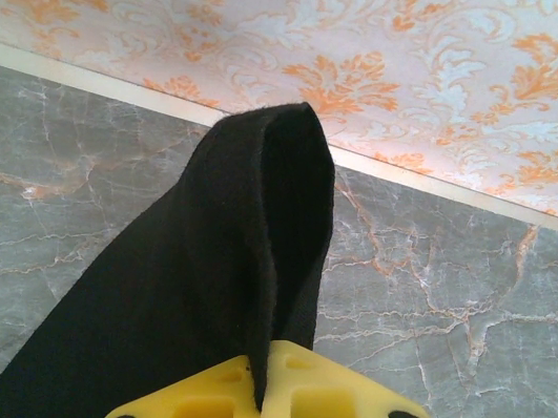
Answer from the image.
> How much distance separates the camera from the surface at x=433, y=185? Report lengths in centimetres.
25.5 centimetres
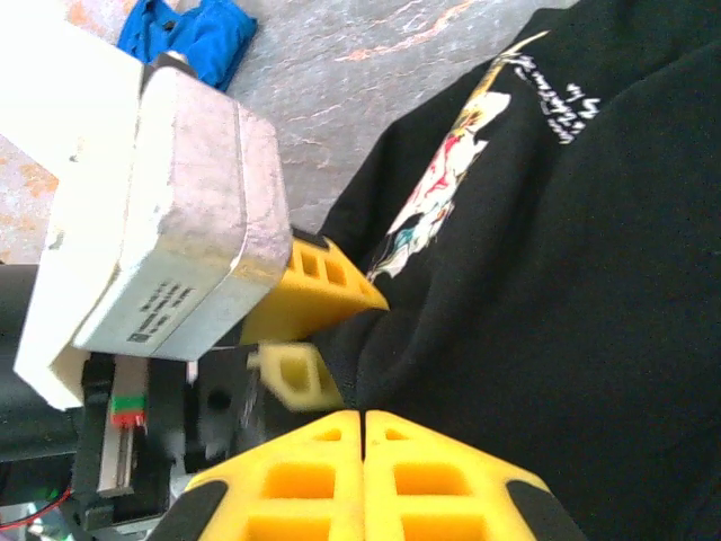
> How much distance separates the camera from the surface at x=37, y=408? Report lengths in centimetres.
11.3 centimetres
